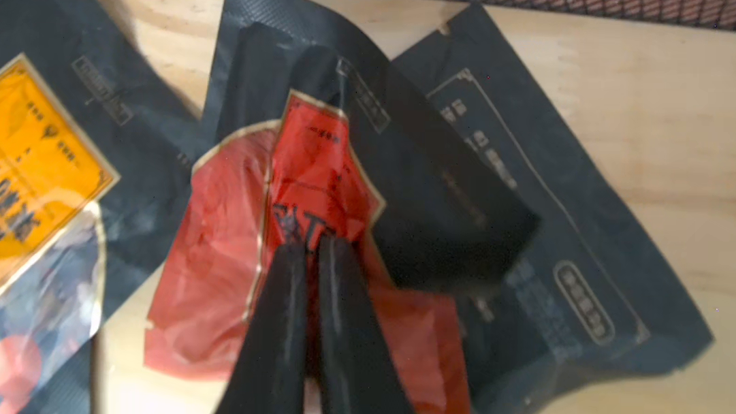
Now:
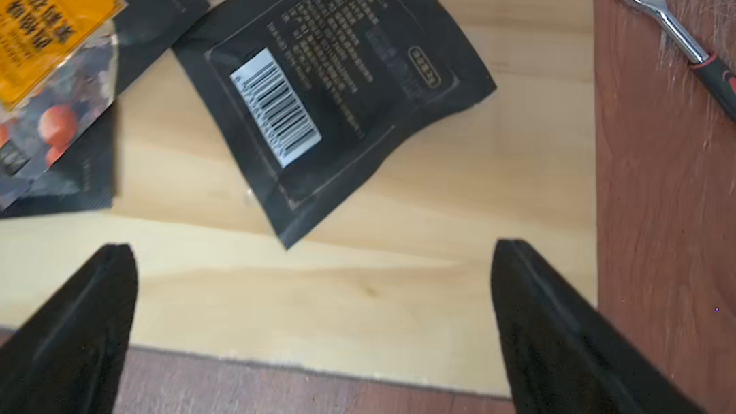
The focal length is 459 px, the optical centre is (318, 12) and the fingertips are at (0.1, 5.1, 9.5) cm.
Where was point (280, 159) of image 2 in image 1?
out of view
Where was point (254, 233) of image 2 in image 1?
out of view
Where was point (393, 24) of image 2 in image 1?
[525, 213]
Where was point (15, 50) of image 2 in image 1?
out of view
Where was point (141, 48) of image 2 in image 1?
[141, 244]
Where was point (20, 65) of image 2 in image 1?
out of view
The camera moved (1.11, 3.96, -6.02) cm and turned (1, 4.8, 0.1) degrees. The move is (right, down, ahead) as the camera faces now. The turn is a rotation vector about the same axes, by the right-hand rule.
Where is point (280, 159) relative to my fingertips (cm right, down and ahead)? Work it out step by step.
In image 1: out of view, so can't triangulate
Depth by eye ≈ 15.6 cm
Right of the camera ≈ -1.3 cm
Down from the camera ≈ 4.7 cm
Offset = (right, down, depth) - fingertips = (-1.3, 4.7, 15.6) - (0.1, 5.1, 9.5) = (-1.4, -0.4, 6.1) cm
Would the fingertips close on that exact spot? no
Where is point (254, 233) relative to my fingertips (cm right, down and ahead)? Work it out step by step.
In image 1: out of view, so can't triangulate
Depth by eye ≈ 15.3 cm
Right of the camera ≈ -2.1 cm
Down from the camera ≈ 6.9 cm
Offset = (right, down, depth) - fingertips = (-2.1, 6.9, 15.3) - (0.1, 5.1, 9.5) = (-2.2, 1.8, 5.8) cm
Would the fingertips close on that exact spot? no
